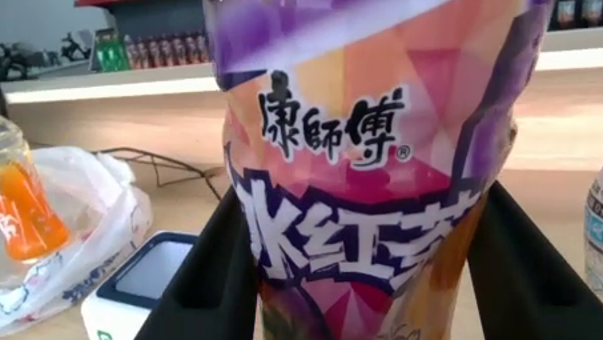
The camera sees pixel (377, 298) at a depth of 8.7 cm.
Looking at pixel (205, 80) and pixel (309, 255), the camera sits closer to pixel (309, 255).
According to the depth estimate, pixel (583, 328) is 7.1 cm from the camera.
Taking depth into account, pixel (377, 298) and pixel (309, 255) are 1.7 cm apart.
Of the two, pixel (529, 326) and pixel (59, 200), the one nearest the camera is pixel (529, 326).
